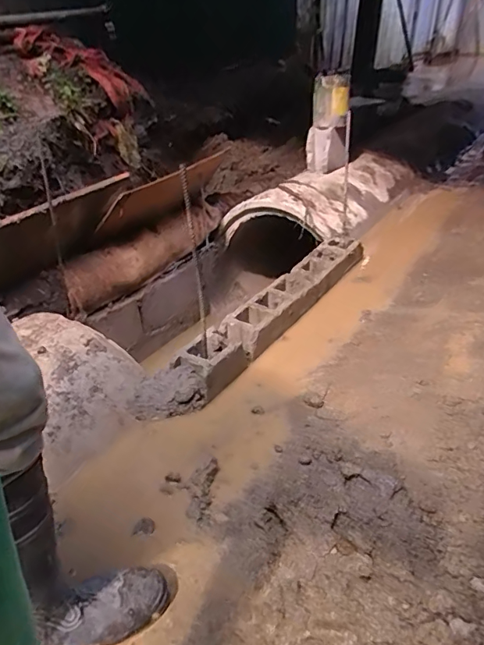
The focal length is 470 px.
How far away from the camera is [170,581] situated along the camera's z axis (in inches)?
31.21

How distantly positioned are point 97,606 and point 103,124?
6.735 feet

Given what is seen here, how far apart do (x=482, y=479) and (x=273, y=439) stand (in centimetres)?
42.6

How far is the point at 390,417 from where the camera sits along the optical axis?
112.0cm

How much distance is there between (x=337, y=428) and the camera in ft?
3.632

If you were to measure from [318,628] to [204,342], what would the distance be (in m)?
0.733

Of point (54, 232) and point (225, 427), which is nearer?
point (225, 427)

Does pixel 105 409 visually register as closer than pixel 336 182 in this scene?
Yes

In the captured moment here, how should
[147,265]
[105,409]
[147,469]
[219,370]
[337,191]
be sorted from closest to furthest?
[147,469], [105,409], [219,370], [147,265], [337,191]

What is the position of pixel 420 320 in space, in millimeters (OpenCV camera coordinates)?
(544, -5, 1470)

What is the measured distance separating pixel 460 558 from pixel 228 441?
509 mm

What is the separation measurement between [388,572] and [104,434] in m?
0.650

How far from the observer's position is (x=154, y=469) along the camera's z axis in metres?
0.995

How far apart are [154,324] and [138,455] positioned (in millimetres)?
1130

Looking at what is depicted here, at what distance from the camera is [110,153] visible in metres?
2.229

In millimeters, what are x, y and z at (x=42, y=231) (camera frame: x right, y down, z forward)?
(-622, -282, 1475)

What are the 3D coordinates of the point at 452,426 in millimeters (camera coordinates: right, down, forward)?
(473, 236, 1070)

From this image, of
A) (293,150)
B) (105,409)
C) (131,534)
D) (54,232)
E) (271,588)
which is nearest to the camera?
(271,588)

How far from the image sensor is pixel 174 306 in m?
2.161

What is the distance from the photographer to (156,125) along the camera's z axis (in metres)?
2.561

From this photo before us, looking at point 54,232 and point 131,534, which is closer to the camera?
point 131,534

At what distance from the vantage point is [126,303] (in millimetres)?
1928

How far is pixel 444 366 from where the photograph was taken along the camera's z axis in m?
1.273
